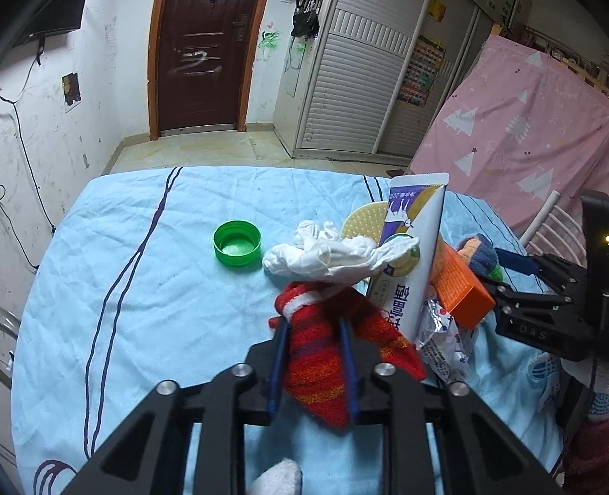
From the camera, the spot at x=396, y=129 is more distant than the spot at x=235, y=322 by 73 inches.
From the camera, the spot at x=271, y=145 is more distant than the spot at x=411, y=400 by 76 inches.
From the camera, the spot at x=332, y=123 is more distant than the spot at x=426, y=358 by 64 inches.
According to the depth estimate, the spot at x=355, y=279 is 4 inches from the camera.
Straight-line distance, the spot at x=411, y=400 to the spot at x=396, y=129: 93 inches.
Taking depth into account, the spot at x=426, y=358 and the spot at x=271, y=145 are 83 inches apart.
